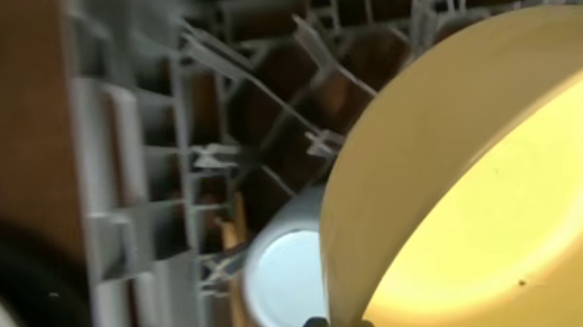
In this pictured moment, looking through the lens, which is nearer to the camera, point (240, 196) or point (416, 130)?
point (416, 130)

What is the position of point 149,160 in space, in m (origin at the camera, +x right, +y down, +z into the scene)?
(-0.079, -0.002, 0.295)

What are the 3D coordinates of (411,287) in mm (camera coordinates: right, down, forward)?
(34, 35, 143)

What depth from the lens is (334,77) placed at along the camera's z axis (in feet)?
1.027

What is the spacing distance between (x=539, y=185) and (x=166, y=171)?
228mm

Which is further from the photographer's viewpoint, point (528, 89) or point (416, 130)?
point (416, 130)

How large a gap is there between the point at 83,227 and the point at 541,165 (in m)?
0.310

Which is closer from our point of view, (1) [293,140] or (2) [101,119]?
(2) [101,119]

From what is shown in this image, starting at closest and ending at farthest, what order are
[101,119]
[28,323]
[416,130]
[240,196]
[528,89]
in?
1. [528,89]
2. [416,130]
3. [101,119]
4. [240,196]
5. [28,323]

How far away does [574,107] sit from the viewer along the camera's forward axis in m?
0.124

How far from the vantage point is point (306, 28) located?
0.278 meters

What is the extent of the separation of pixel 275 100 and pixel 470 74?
233 mm

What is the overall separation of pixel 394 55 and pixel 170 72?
0.457 feet

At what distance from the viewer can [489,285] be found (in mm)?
149

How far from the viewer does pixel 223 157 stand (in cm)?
31.7

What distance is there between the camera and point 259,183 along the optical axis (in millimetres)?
317

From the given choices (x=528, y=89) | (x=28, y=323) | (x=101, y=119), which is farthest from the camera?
(x=28, y=323)

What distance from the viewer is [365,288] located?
0.082 m

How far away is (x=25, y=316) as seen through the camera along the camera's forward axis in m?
0.361

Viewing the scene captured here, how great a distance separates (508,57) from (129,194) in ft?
0.746

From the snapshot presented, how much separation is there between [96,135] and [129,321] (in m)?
0.091

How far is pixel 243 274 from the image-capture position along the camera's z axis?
0.724ft

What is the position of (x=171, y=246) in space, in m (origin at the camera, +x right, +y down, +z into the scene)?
(-0.070, 0.049, 0.308)
